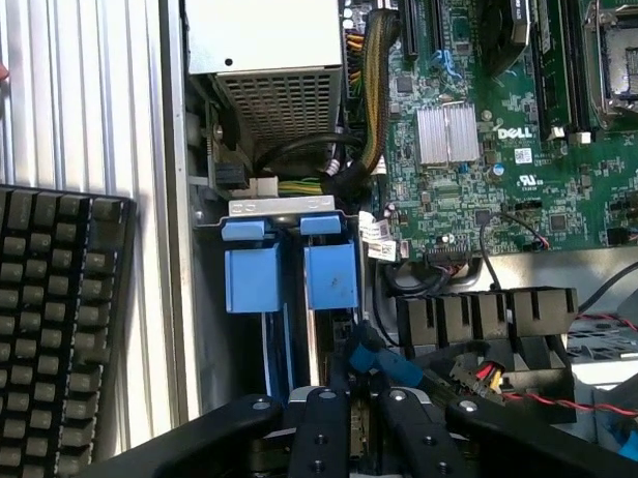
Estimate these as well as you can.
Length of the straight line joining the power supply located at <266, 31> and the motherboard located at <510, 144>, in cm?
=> 22.4 centimetres.
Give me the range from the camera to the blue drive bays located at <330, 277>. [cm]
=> 17.1 centimetres.
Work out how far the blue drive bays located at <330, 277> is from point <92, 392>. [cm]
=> 23.2 centimetres.
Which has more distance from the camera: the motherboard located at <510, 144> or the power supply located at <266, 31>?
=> The motherboard.
